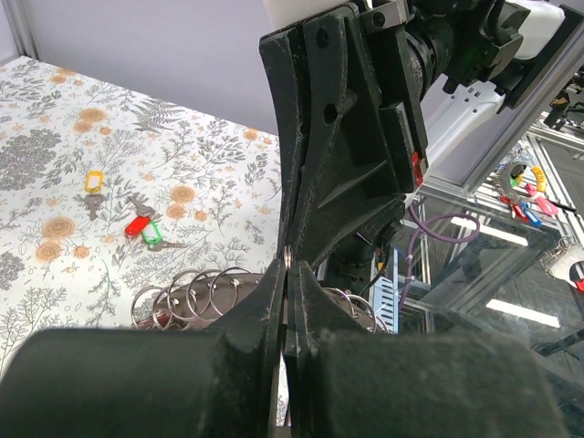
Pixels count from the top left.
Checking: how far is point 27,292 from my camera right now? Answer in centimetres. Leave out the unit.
42.3
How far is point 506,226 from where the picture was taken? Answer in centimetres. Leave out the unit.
74.5
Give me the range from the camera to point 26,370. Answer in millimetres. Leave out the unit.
31
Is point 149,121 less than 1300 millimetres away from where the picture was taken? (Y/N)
Y.
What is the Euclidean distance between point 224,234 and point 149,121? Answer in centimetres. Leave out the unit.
31.2
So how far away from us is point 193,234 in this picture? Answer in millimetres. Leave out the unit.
538
